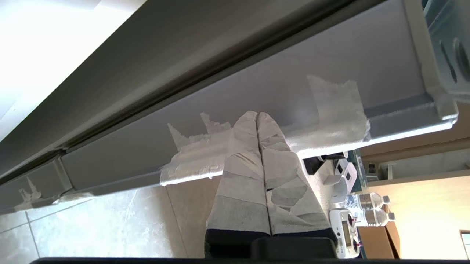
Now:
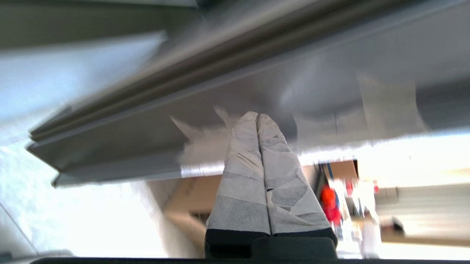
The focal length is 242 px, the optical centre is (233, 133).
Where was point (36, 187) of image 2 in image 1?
[82, 247]
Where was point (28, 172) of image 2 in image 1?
[78, 231]
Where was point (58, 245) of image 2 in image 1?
out of view
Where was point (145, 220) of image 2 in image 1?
out of view
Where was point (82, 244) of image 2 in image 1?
out of view
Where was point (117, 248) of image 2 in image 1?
out of view
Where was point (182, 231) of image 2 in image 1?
out of view
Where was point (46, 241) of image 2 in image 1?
out of view
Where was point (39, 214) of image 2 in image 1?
out of view
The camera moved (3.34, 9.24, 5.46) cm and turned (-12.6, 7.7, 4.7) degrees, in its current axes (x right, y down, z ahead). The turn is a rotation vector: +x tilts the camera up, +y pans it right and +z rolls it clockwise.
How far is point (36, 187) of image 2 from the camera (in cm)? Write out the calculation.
Match in image 1: (82, 247)
Lens distortion: small
With the camera's turn undone = (82, 247) rotated by (12.6, -7.7, -4.7) degrees = (56, 207)
Disparity in x = 56 - 36 = 20 px
Pixels from centre = 56 - 233 = -177 px
Depth = (focal length * move right - pixels from centre * move ahead) / disparity = (242 * 3.34 - (-177) * 5.46) / 20 = (808.28 - (-966.42)) / 20 = 1774.7 / 20 = 88.7 cm
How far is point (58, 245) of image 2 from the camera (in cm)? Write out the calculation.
Match in image 1: out of view, so can't triangulate
Depth ~ 91.6 cm
